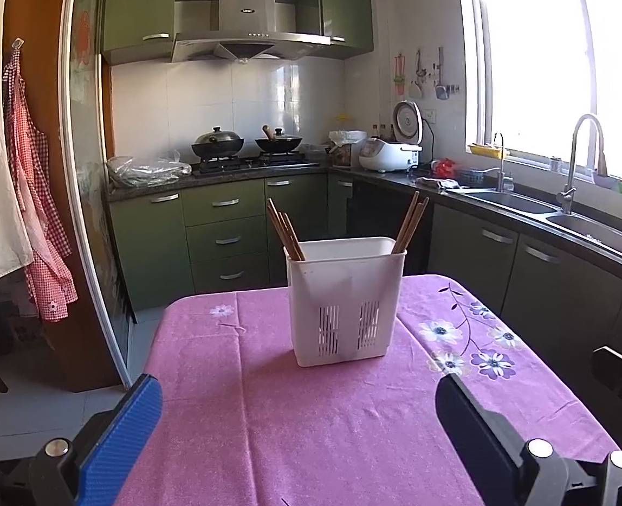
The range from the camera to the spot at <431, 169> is 175.6 cm.
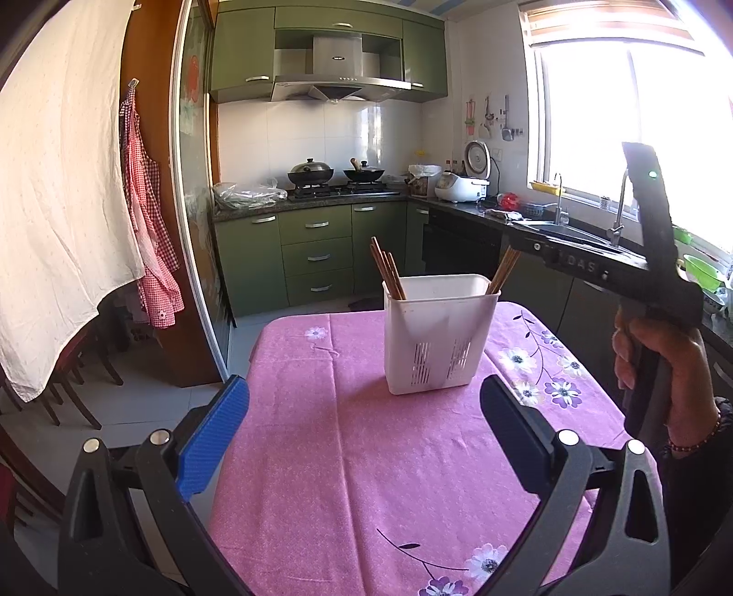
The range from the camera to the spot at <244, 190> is 155.9 cm.
